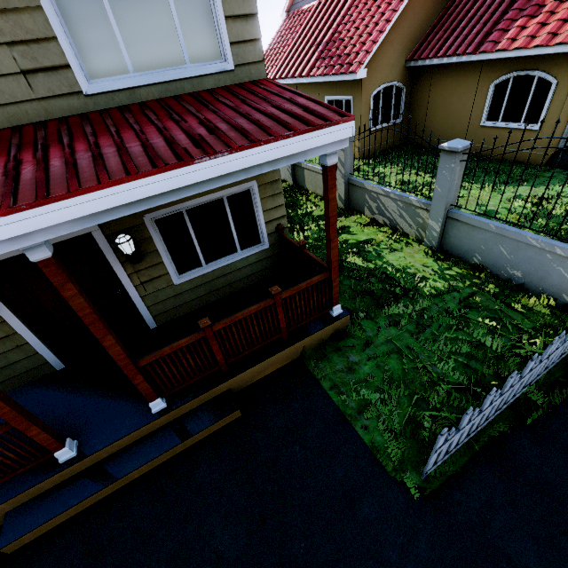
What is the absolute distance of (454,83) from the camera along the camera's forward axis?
11172mm

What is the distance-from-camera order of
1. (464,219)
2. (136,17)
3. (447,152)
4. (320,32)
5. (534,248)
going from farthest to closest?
(320,32), (464,219), (447,152), (534,248), (136,17)

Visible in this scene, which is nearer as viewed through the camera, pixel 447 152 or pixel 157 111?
pixel 157 111

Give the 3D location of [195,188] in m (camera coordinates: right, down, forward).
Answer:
(-0.86, -0.93, 2.78)

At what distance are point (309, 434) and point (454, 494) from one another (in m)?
1.79

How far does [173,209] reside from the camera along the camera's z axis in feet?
15.2

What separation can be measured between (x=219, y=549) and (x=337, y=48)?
16.3 metres

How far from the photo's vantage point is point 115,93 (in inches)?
143

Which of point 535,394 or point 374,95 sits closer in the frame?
point 535,394

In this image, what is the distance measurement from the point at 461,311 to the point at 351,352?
226cm

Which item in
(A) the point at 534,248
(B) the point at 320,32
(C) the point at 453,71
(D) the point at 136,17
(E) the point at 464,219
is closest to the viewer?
(D) the point at 136,17

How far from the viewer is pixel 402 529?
311 centimetres

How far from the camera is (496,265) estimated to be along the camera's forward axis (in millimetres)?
5824

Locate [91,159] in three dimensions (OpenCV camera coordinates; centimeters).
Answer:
(-183, -119, 270)

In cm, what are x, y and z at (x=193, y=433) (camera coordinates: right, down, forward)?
(-126, 209, 397)

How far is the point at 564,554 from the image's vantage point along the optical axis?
2803 millimetres

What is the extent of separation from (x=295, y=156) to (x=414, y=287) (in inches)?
159

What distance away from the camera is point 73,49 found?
10.7 ft

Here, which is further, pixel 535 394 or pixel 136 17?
pixel 535 394

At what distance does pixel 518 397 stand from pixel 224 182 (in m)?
4.88

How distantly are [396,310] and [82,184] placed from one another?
5.13m

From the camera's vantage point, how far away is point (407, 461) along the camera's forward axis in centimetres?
360

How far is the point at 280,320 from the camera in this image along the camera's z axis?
4.54 meters
